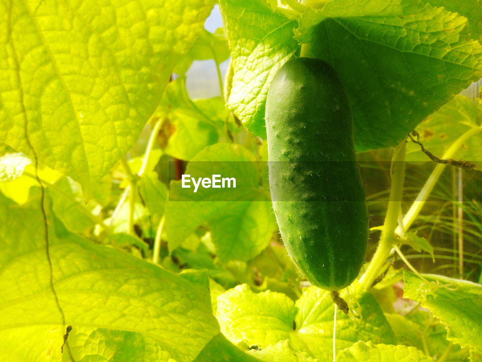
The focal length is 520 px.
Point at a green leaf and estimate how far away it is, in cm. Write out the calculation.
Location: (223, 215)
Opposite edges: (200, 152), (247, 260)
Size in the image = √((247 − 200)² + (260 − 152)²) = 118 px
Physical size ≈ 9.7 cm
Depth = focal length × physical size / size in the image = 520 × 9.7 / 118 = 42.7 cm
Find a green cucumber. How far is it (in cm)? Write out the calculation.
Location: (315, 173)
Opposite edges: (299, 59), (332, 289)
Size in the image = √((332 − 299)² + (289 − 59)²) = 232 px
Physical size ≈ 11.4 cm
Depth = focal length × physical size / size in the image = 520 × 11.4 / 232 = 25.6 cm
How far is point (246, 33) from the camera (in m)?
0.286
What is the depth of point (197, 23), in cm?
23.5
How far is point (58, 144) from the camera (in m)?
0.235
